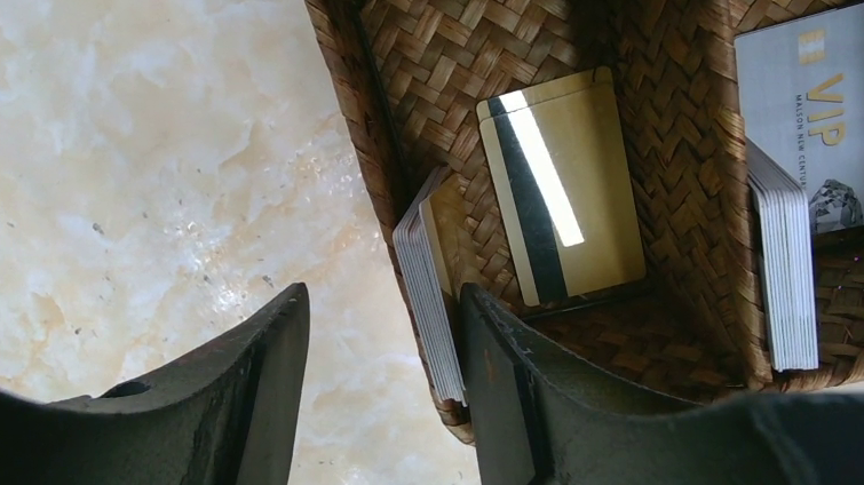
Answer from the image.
Question: Suppose a light puff of air blows the silvery VIP card at [829, 105] slightly toward the camera's right. Do the silvery VIP card at [829, 105] and the gold card at [565, 185] end up further apart or closer together?
Answer: further apart

Question: If I'm facing the camera, should I look to my right or left of the silvery VIP card at [829, 105] to find the gold card at [565, 185]?
Answer: right

